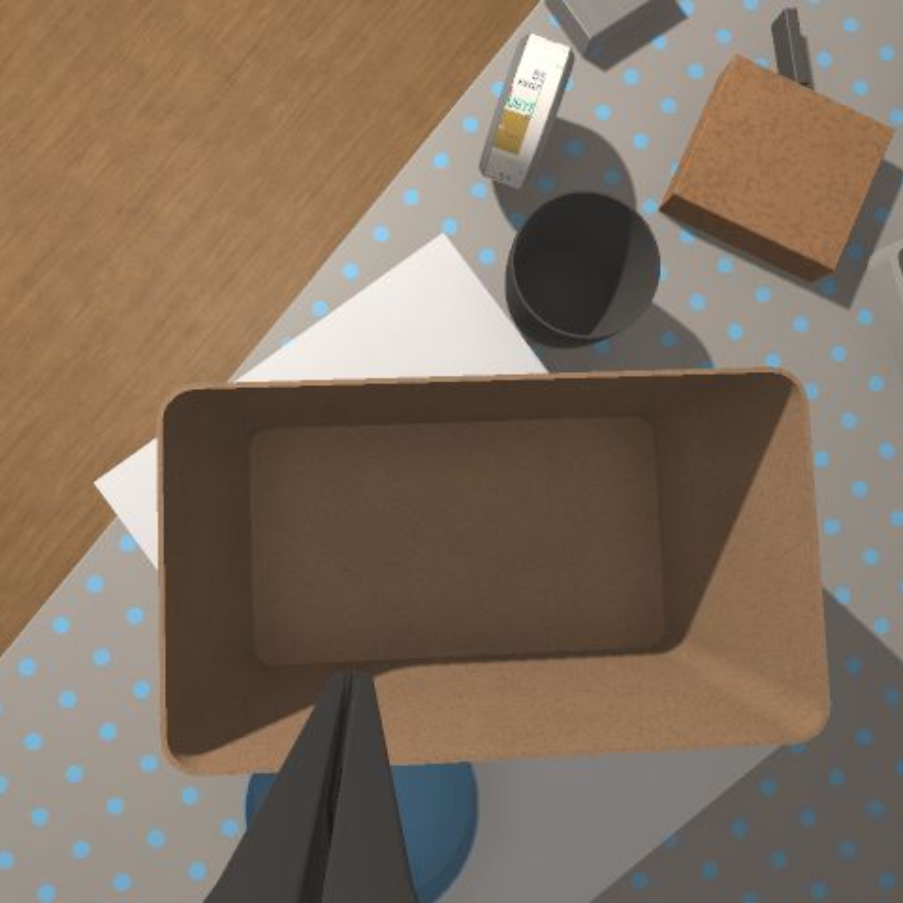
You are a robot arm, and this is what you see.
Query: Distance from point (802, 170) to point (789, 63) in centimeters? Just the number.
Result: 8
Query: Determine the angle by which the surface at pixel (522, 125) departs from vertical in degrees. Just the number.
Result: 51
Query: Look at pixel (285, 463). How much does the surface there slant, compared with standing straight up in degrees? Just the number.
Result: 90
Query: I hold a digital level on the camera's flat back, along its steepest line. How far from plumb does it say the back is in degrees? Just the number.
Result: 84
